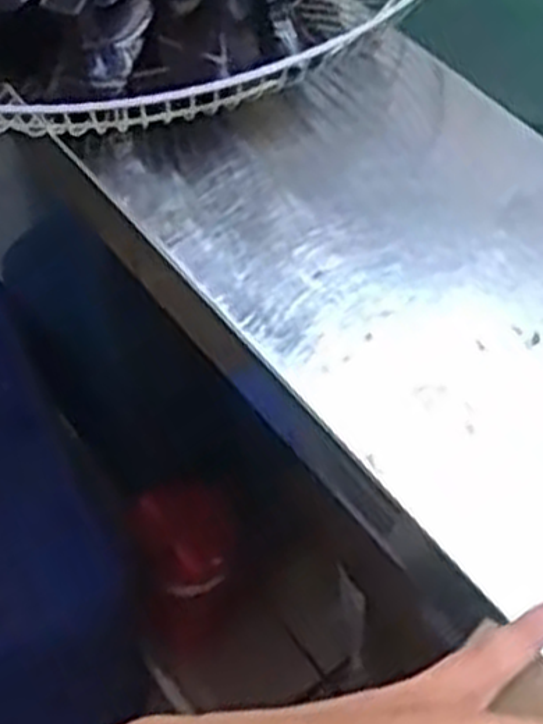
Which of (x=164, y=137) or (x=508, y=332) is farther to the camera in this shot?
(x=164, y=137)

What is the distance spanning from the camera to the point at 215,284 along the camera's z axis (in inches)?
20.03

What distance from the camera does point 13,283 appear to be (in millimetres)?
1126

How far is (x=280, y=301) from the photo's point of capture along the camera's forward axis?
1.660 feet

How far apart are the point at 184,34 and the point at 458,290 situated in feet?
0.581

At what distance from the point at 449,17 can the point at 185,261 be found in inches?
10.37

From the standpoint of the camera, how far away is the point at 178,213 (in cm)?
53.3

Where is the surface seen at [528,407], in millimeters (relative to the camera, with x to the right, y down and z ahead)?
(107, 18, 483)

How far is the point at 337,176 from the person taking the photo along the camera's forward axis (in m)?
0.544

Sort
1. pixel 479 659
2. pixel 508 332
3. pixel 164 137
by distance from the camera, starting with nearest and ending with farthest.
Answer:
pixel 479 659, pixel 508 332, pixel 164 137

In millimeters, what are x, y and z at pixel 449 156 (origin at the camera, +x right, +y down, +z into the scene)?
(89, -104, 560)

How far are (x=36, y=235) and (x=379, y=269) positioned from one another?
674 millimetres

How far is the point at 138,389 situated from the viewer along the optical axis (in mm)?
986

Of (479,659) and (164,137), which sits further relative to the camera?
(164,137)

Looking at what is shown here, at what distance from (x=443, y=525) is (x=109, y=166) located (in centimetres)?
23.7

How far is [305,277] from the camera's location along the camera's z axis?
514mm

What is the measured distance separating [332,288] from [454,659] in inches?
7.47

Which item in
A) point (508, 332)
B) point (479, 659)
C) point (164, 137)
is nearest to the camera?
point (479, 659)

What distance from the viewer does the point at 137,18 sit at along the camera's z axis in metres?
0.527

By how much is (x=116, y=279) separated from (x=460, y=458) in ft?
1.871

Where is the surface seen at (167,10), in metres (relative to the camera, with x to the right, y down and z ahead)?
(-0.050, -0.172, 0.525)

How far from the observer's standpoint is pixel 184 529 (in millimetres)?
1021
